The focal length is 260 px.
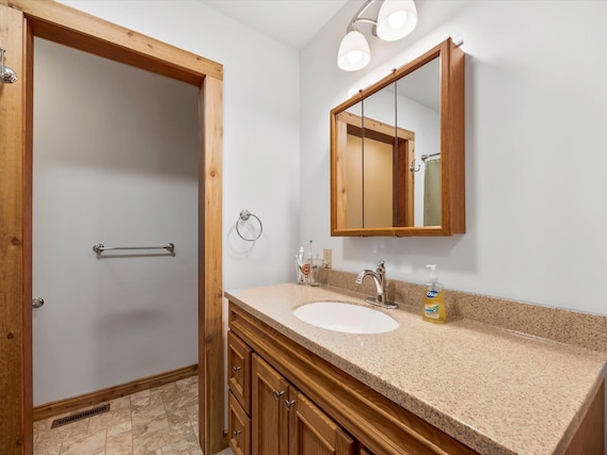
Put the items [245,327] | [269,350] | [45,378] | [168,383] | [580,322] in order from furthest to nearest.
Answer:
[168,383], [45,378], [245,327], [269,350], [580,322]

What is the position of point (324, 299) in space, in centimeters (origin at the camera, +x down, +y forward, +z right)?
(33, 120, 10)

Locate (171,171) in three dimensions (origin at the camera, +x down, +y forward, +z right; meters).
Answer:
(-0.45, 2.10, -1.06)

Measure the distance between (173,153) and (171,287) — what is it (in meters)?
1.07

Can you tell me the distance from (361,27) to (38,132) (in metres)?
2.03

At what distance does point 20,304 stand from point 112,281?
89cm

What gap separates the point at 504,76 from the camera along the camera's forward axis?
32.6 inches

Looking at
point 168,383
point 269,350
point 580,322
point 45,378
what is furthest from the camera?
point 168,383

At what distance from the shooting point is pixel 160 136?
2.06 metres

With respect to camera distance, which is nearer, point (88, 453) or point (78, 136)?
point (88, 453)

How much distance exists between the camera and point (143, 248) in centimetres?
196

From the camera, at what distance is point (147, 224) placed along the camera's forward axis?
1998mm

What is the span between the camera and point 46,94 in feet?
5.50

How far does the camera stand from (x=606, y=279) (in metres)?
0.65

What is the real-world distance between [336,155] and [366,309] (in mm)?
815

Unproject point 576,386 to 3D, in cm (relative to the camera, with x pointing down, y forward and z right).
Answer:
(30, 49, 51)

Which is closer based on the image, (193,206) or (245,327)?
(245,327)

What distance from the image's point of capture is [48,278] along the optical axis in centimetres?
166

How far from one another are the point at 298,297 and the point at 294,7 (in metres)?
1.59

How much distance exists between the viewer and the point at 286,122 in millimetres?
1742

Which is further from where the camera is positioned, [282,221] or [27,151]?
[282,221]

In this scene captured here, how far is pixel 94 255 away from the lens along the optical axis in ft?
5.93

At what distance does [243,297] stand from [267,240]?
50 centimetres
